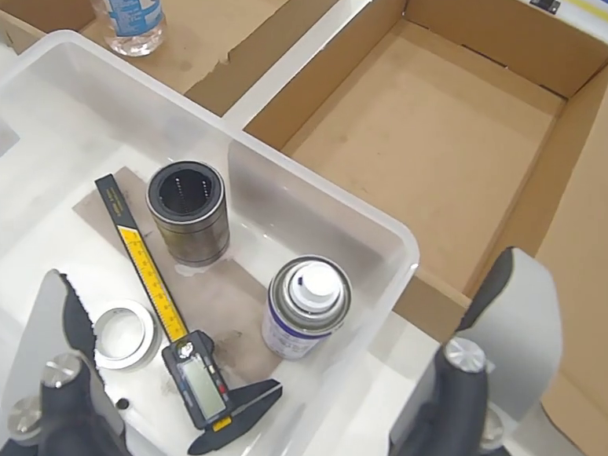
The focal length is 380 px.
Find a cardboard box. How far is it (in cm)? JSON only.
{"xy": [462, 109], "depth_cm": 37.3}
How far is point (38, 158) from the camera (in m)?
0.312
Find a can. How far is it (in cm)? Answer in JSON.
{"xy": [312, 290], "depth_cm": 17.7}
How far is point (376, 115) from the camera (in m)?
0.366
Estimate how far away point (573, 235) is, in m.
0.250
